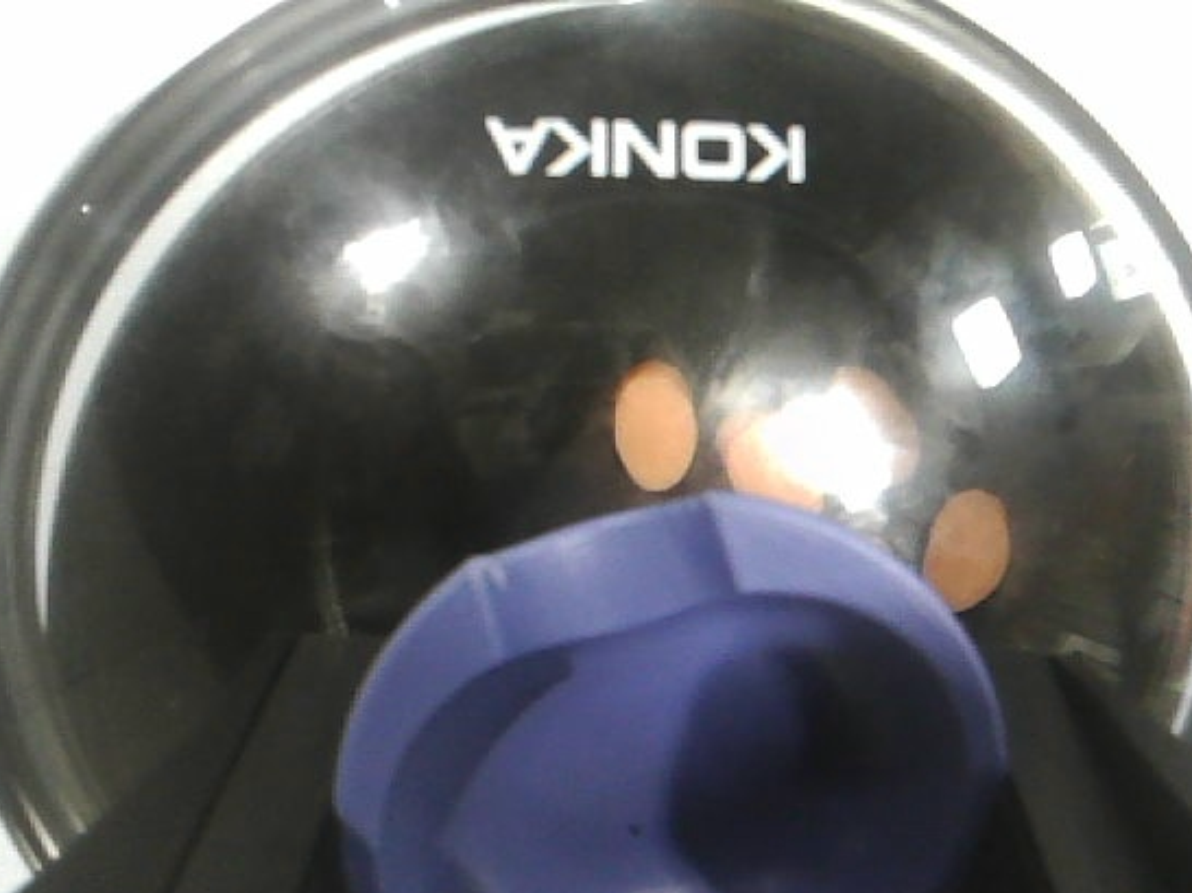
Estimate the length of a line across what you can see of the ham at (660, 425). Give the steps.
Physical size ≈ 1.6 cm
Edge pixels: (612, 425), (697, 425)
Apparent size = 697 - 612 = 85 px
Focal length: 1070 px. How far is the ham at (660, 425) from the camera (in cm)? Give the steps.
Distance from the camera = focal length · physical size / apparent size = 1070 · 1.6 / 85 = 20.1 cm
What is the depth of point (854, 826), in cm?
9.0
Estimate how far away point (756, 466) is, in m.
0.195
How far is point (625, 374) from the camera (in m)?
0.190
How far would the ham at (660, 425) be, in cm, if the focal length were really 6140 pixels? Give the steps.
Distance from the camera = focal length · physical size / apparent size = 6140 · 1.6 / 85 = 115.6 cm
